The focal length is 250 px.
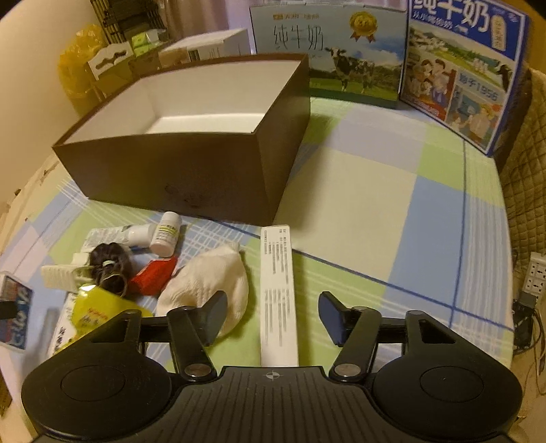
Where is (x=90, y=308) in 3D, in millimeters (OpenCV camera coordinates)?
(-169, 67, 187)

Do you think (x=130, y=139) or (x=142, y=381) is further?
(x=130, y=139)

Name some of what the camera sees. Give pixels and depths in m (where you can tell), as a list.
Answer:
- long white carton (278, 293): 0.194 m
- power strip (534, 276)

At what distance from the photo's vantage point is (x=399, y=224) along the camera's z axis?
262mm

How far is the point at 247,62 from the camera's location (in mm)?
345

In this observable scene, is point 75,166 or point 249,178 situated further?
point 75,166

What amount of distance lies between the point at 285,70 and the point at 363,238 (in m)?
0.289

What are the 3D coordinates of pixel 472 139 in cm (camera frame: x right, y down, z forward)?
(35.4, -17.0, 32.2)

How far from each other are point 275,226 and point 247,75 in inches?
11.70

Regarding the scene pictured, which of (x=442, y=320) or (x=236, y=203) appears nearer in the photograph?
(x=442, y=320)

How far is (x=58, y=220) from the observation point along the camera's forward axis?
0.344m

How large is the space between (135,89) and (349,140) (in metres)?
0.424

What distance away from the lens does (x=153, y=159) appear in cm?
23.6

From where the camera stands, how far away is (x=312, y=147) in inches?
13.99

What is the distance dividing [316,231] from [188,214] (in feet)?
0.515

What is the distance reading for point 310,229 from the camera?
0.273 m

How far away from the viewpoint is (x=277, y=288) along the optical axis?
0.197 meters

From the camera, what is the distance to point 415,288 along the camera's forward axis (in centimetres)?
21.8
